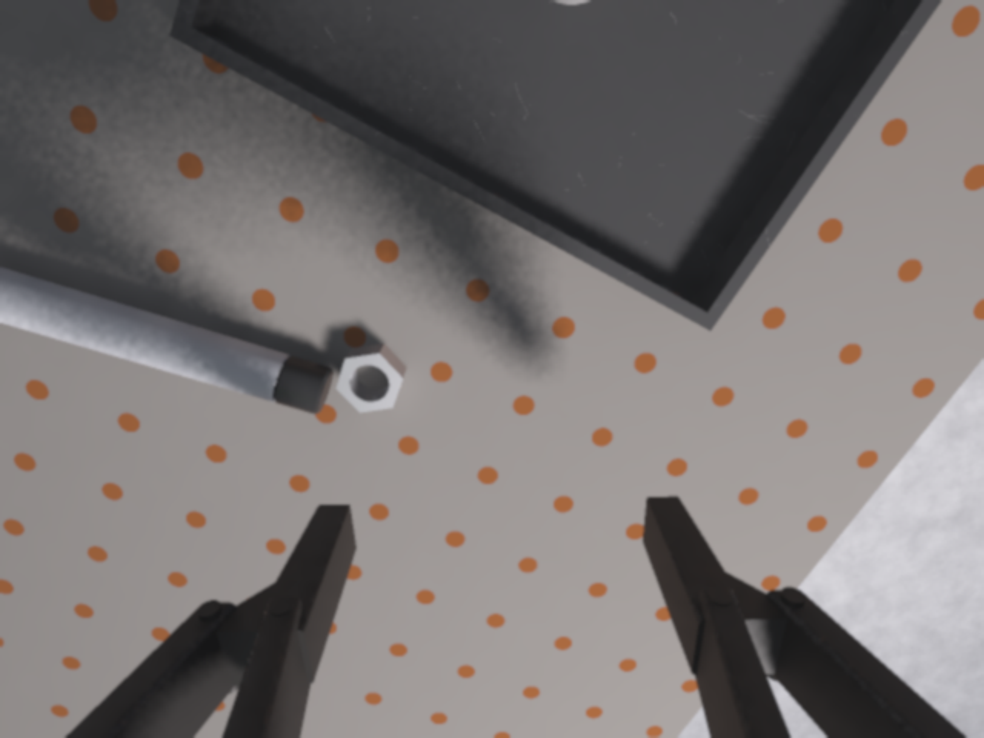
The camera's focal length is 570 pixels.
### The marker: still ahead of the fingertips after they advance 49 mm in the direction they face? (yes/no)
No.

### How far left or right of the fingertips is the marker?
Left 102 mm.

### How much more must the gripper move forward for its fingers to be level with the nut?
About 44 mm.

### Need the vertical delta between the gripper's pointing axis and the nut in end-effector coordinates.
Up 19 mm.

